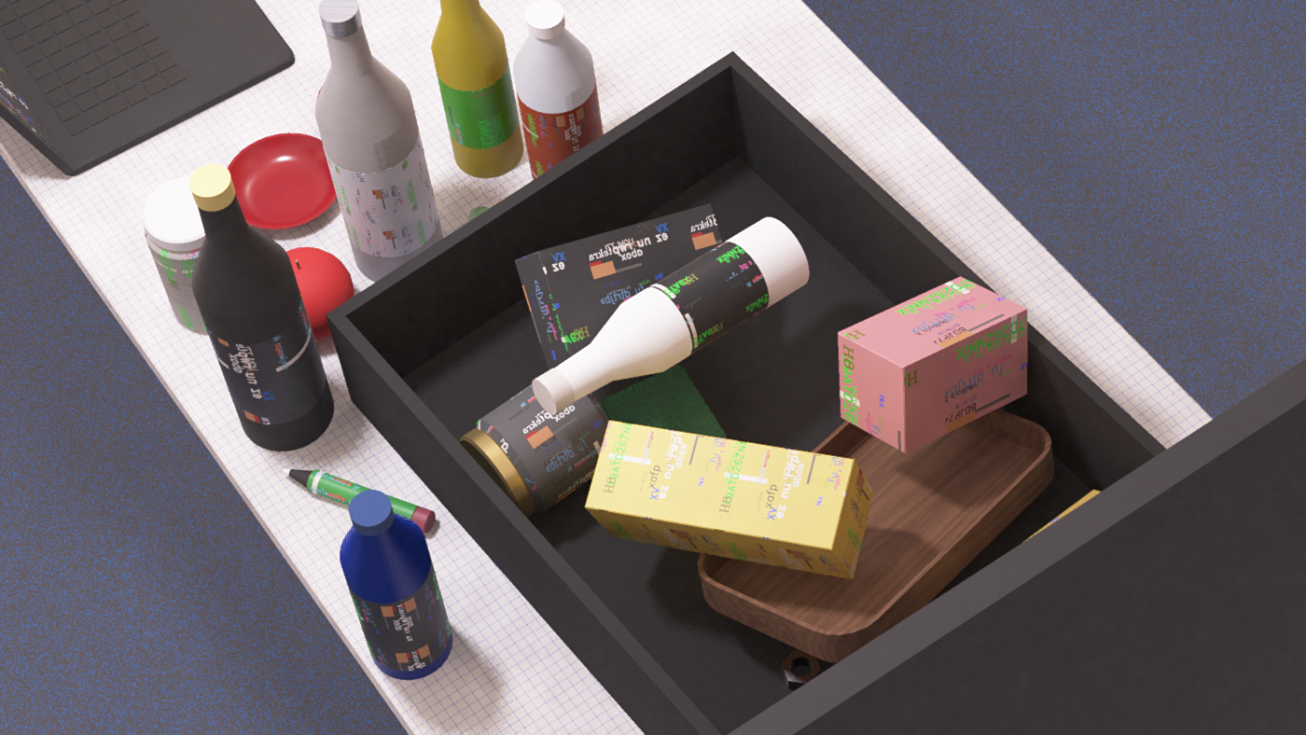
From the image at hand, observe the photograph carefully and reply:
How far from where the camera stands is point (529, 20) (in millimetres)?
2141

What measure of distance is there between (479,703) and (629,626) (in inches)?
4.99

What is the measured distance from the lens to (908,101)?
136.20 inches

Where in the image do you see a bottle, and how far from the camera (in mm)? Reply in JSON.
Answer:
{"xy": [373, 149], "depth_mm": 2115}

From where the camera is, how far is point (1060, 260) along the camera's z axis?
10.839 feet

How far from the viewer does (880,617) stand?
6.331 feet

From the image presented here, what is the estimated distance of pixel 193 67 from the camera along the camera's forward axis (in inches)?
94.36

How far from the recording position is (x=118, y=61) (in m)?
2.406

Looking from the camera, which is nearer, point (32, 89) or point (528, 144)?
point (528, 144)

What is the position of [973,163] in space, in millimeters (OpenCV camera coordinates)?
(396, -252, 3396)

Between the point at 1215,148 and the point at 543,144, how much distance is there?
4.575 ft

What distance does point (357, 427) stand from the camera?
2.186 m

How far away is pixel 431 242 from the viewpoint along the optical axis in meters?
2.243

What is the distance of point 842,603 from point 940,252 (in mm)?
292

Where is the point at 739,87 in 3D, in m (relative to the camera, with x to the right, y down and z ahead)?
(0.070, -0.227, 2.222)

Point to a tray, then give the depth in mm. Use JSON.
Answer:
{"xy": [901, 537], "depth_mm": 2029}

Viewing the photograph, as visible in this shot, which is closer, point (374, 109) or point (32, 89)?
point (374, 109)

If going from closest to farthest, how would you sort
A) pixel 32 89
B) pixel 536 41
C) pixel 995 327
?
pixel 995 327
pixel 536 41
pixel 32 89

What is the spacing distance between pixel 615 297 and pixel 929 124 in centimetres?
142.1
